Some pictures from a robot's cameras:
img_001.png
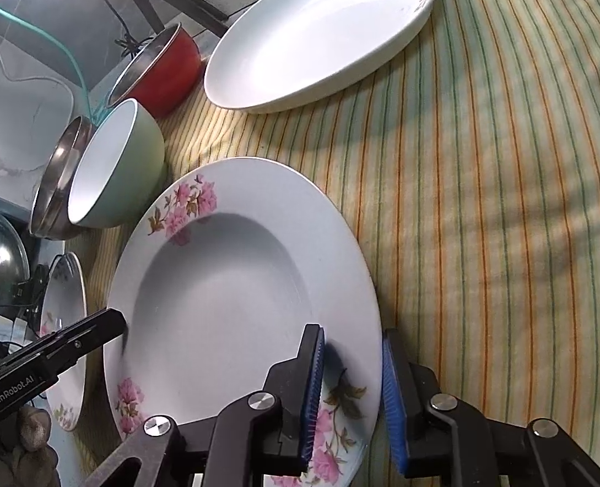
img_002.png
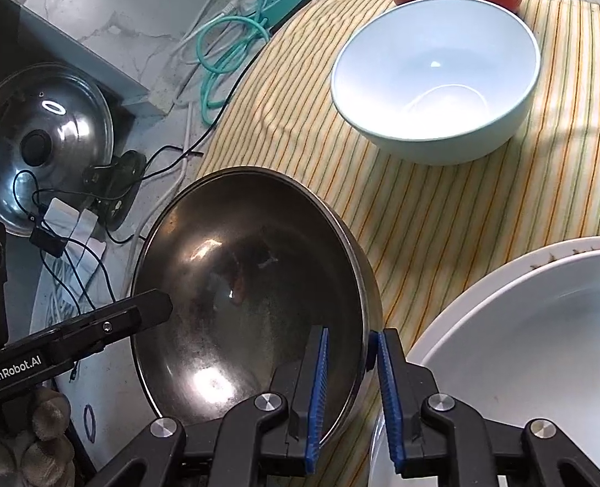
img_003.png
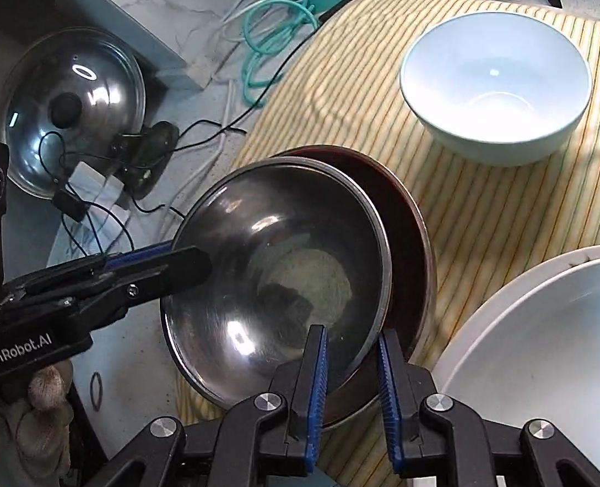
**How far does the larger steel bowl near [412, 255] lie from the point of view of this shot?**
12.9 cm.

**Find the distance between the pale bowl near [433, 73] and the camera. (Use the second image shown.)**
17.4 cm.

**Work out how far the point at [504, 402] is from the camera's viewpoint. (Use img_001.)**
10.3 cm.

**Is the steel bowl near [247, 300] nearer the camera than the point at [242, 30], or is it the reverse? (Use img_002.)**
The steel bowl near [247, 300].

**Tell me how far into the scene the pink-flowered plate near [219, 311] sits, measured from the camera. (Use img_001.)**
18.0 cm.

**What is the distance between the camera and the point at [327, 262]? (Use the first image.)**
13.3 cm.

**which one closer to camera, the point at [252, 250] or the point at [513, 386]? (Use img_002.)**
The point at [513, 386].

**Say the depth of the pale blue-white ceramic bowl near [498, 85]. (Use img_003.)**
17.3 cm.

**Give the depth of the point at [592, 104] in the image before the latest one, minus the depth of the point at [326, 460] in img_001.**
2.3 cm.

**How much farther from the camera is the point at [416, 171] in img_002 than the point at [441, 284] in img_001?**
6.0 cm.

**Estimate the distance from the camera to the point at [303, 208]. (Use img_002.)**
15.3 cm.

